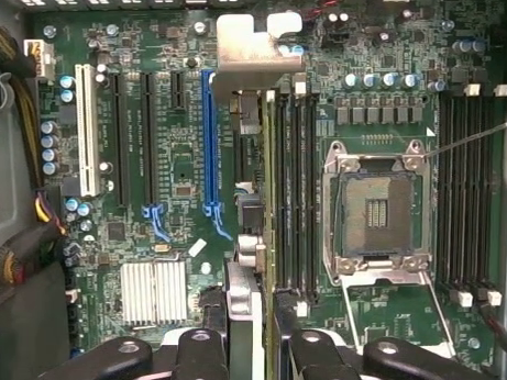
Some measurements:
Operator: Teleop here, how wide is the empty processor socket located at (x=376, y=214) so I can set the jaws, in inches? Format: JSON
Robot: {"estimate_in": 1.9}
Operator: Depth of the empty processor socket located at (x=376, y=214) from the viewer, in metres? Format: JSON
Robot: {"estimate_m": 0.303}
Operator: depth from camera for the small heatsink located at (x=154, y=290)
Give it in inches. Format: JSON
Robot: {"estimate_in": 11.7}
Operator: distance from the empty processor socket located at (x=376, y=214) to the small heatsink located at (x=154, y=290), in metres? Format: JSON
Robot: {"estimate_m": 0.163}
